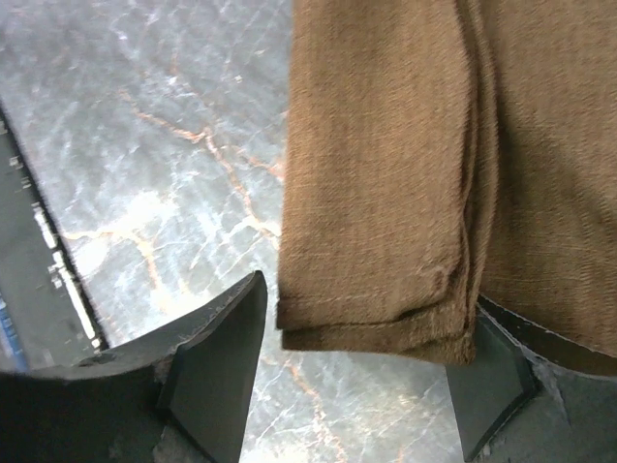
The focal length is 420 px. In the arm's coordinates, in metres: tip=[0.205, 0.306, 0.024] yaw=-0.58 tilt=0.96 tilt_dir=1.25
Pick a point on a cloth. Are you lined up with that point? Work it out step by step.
Cloth: at (527, 164)
Going straight down, the gripper lands at: (350, 281)
Gap right in the image ~ 0.059 m
Gap up in the image ~ 0.040 m
Image right, in the arm's axes = (cos(yaw), sin(yaw)) = (cos(-0.58), sin(-0.58)) = (0.836, -0.548)
Image up, in the arm's axes = (-sin(yaw), cos(yaw)) = (0.548, 0.836)
Move = gap right * image right + gap up * image up = 0.059 * (0.836, -0.548) + 0.040 * (0.548, 0.836) = (0.071, 0.001) m
Goal = tip + move = (0.205, 0.306) + (0.071, 0.001) = (0.276, 0.307) m
Length of the move = sqrt(0.071**2 + 0.001**2) = 0.071 m
Lined up (within 0.02 m)? 0.071 >= 0.02, so no
